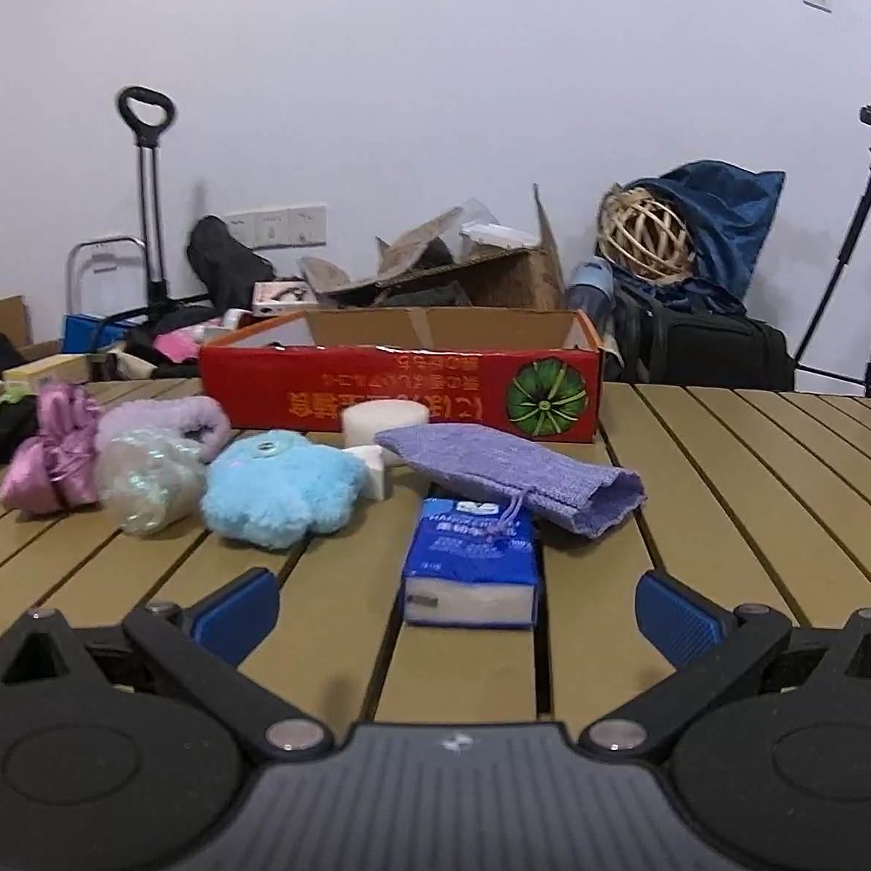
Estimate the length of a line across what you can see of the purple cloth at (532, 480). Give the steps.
Real span ≈ 15.2 cm
Opposite edges: (378, 434), (632, 510)
Apparent span = √((632 - 378)² + (510 - 434)²) = 265 px
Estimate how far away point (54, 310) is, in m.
1.211
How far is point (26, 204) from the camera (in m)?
1.106
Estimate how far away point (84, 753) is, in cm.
4.4
